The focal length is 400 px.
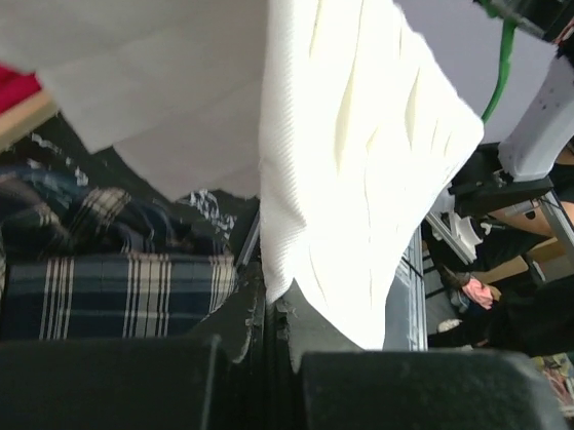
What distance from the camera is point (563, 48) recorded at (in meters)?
0.44

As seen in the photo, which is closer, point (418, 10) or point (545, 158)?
point (545, 158)

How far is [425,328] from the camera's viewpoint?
3.494 feet

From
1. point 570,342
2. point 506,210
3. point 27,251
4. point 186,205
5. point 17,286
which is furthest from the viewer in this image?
point 570,342

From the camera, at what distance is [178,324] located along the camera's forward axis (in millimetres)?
369

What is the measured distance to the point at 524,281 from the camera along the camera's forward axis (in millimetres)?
3931

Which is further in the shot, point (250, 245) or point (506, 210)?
point (506, 210)

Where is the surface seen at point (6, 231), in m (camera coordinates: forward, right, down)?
(0.320, -0.230, 0.013)

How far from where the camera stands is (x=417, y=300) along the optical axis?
1.11m

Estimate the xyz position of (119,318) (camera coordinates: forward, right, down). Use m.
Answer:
(0.345, -0.147, 0.091)

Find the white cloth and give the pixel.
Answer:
(360, 152)

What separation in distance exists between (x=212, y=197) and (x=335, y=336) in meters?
0.64

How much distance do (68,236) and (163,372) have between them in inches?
15.56

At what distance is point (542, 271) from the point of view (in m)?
4.18

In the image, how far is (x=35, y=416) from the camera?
0.03 meters

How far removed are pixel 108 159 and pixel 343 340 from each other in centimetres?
57.7

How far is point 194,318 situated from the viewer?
1.248 feet

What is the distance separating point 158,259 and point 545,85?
0.48m
